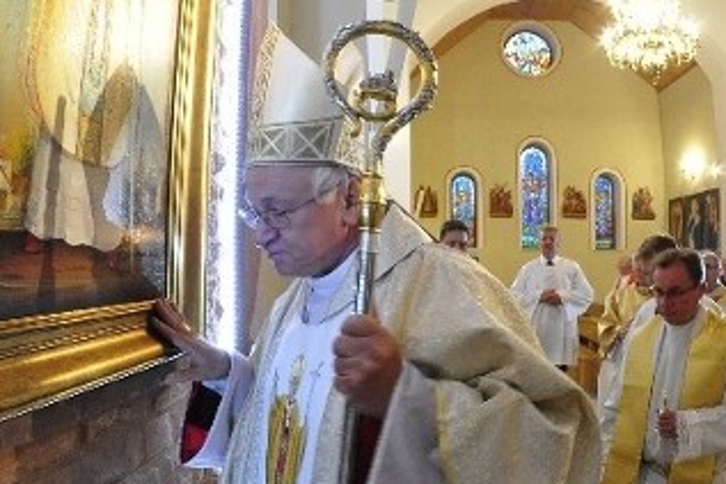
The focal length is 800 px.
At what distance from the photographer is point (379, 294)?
1.79m

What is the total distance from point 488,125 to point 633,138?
3.61m

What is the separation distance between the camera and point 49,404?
5.66ft

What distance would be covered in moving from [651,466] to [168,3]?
9.84 feet

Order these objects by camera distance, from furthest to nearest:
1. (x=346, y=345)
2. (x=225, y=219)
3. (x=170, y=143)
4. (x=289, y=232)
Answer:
(x=225, y=219), (x=170, y=143), (x=289, y=232), (x=346, y=345)

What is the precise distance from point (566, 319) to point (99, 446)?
885 cm

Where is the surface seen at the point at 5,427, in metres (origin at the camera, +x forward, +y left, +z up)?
(1.65, 0.74, -0.39)

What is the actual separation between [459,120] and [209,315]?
17.6 metres

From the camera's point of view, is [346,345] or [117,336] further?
[117,336]

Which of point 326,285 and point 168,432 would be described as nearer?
point 326,285

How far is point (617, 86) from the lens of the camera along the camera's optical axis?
66.1ft

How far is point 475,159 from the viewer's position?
19.8 meters

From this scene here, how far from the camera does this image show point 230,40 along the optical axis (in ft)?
9.90

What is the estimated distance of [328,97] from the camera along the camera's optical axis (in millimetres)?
1941

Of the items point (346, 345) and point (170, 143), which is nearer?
point (346, 345)

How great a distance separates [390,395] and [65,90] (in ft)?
3.38

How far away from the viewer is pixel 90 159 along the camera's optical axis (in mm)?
1980

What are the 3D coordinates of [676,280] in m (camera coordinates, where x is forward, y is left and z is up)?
(3.76, -1.46, -0.18)

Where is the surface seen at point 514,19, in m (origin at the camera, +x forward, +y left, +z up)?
(20.14, -3.76, 5.54)

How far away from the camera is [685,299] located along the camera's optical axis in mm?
3770

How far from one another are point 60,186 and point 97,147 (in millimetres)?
233

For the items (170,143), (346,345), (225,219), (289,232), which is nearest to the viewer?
(346,345)

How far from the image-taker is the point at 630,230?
19786mm
